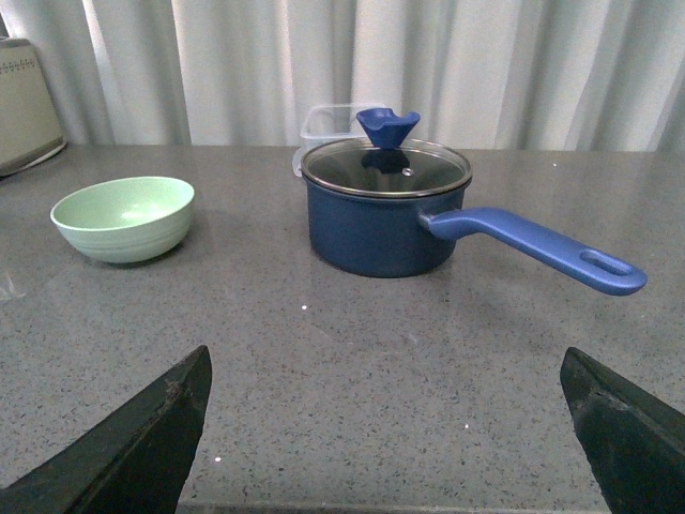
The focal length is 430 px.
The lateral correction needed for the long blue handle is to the right.
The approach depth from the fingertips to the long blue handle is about 17.0 centimetres.
